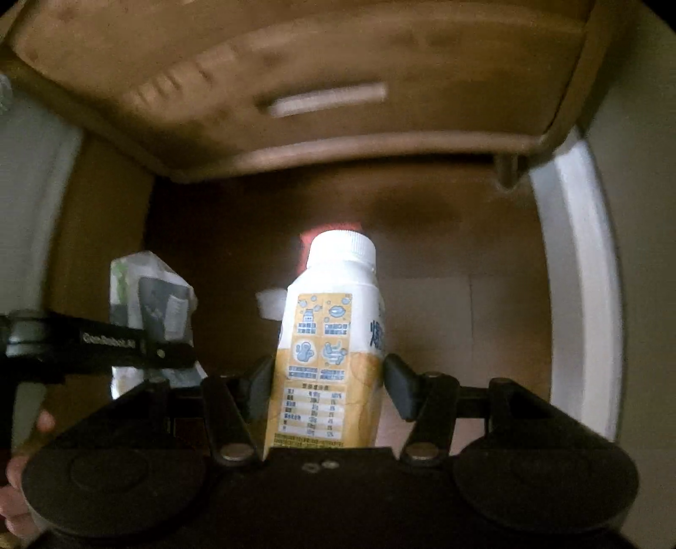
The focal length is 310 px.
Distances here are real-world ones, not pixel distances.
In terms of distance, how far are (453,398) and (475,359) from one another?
34.6 centimetres

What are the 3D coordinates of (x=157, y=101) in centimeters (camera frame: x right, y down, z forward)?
(-17.4, -19.3, 24.0)

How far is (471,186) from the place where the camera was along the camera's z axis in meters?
0.410

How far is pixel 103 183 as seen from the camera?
0.268m

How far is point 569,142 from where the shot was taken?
0.911 feet

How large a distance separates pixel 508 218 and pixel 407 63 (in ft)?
0.914

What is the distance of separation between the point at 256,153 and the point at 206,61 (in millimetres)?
159

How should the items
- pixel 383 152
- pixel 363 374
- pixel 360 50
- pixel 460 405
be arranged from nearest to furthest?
pixel 460 405
pixel 363 374
pixel 360 50
pixel 383 152

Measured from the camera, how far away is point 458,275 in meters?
0.401

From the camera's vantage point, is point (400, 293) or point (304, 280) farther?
point (400, 293)

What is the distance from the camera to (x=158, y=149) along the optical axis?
1.047 ft

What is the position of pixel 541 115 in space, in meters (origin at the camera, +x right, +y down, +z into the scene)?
(0.230, -0.191, 0.239)

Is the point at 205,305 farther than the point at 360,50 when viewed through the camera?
Yes

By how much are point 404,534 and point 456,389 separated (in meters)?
0.057

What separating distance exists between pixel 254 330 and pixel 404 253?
0.244 meters

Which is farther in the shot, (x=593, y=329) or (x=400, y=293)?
(x=400, y=293)

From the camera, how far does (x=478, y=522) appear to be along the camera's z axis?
3.6 centimetres

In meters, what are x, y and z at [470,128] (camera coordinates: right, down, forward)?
(0.159, -0.183, 0.291)

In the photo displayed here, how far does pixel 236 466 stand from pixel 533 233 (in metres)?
0.468

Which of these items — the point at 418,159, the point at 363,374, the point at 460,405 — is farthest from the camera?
the point at 418,159

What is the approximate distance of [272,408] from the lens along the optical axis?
0.121m

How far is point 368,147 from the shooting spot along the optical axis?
0.348 metres

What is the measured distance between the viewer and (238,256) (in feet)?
1.564
